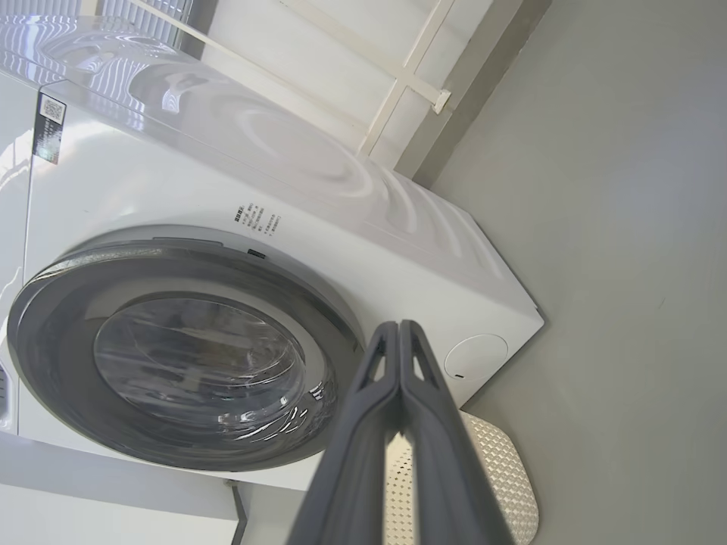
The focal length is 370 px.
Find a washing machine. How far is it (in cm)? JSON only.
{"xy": [173, 254], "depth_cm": 36.9}
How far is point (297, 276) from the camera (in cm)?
43.0
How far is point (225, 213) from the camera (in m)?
0.39
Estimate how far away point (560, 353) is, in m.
0.53
